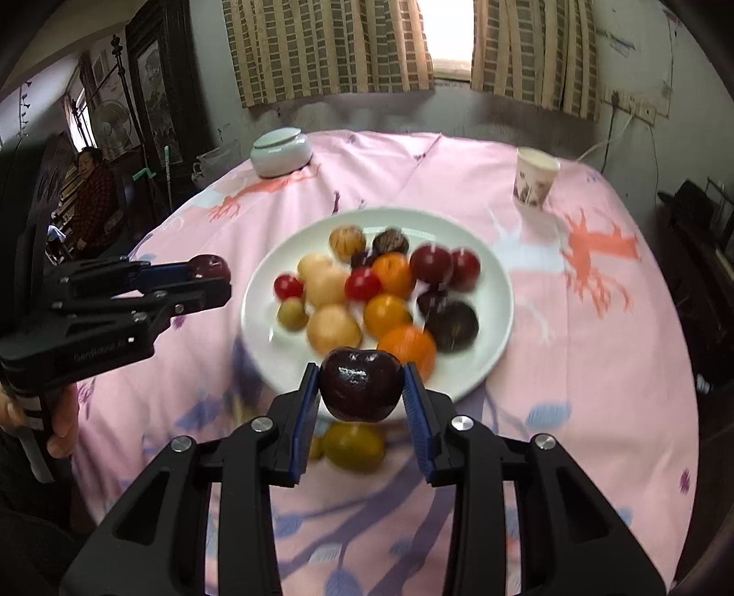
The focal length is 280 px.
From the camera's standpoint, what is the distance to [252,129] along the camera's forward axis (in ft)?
4.11

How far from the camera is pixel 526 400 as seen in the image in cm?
18.8

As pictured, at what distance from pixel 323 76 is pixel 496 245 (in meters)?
1.03

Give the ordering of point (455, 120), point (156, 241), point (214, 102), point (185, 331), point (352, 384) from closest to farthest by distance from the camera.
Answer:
point (352, 384), point (185, 331), point (156, 241), point (455, 120), point (214, 102)

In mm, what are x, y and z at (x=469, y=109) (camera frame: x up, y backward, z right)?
(728, -844, 403)

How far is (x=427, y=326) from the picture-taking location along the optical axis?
216 millimetres

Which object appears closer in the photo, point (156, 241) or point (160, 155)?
point (156, 241)

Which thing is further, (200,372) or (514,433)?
(200,372)

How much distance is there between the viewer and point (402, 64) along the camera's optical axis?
72.9cm

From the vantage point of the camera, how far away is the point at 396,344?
0.20 meters

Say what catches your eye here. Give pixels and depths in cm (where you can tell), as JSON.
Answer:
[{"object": "yellow-green fruit", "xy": [352, 444], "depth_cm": 16.4}, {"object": "person", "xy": [94, 197]}]

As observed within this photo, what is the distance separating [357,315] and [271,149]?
451 mm

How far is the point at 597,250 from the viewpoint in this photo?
0.28 meters

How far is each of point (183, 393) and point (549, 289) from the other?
0.40 metres

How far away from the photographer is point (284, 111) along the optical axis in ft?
3.68

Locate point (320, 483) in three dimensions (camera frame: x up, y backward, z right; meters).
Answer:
(-0.135, -0.173, -0.031)

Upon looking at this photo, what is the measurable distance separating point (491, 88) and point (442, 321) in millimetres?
947

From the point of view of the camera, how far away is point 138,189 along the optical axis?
4.390 feet
